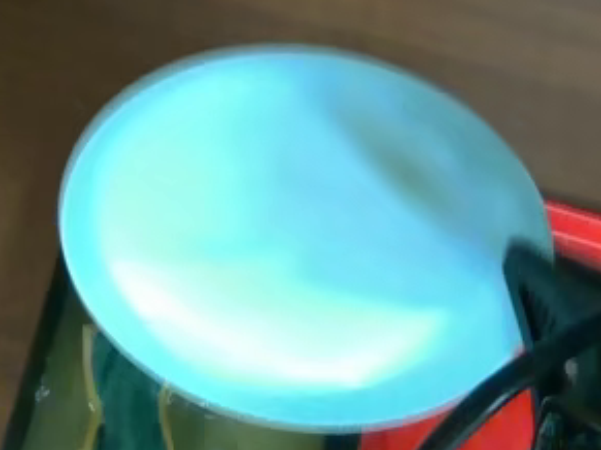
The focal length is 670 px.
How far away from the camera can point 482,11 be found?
0.486m

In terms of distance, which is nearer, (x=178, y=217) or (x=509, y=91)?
(x=178, y=217)

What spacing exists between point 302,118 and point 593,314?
0.379 feet

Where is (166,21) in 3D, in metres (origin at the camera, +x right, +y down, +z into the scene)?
(-0.088, -0.133, 0.427)

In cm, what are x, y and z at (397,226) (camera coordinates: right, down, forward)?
(3.6, 0.0, 26.8)

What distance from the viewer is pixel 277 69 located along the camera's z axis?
9.67 inches

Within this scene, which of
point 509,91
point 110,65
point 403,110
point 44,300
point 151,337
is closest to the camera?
point 403,110

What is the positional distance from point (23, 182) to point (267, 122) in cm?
20.8

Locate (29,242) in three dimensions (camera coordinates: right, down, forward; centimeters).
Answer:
(-16.3, 1.1, 38.7)

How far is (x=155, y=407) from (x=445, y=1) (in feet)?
1.096

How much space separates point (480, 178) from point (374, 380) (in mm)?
94

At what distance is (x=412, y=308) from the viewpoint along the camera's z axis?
0.279 m

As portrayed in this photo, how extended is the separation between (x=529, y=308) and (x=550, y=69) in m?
0.291

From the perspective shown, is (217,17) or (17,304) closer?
(17,304)

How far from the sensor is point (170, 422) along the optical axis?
391mm

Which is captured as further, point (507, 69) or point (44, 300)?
point (507, 69)

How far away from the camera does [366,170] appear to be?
26.1 cm

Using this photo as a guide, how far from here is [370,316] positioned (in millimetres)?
280

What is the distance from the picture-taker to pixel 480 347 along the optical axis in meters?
0.282

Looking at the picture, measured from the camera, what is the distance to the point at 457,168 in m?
0.258

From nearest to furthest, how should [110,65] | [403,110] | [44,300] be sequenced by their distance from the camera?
[403,110], [44,300], [110,65]

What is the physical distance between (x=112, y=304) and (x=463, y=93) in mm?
302

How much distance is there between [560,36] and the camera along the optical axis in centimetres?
49.9
